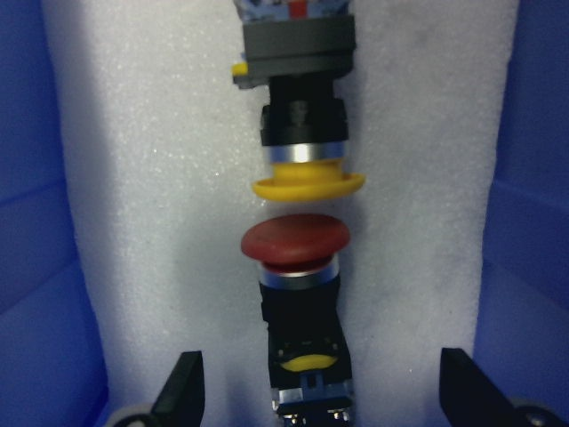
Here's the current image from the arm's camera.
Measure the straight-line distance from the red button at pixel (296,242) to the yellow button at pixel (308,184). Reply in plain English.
My estimate is 2.0 cm.
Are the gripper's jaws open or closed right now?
Open
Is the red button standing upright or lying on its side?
Lying on its side
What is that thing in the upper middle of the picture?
It is a push button with a yellow cap and a black body.
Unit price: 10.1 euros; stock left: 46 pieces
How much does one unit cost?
One unit costs 10.1 euros.
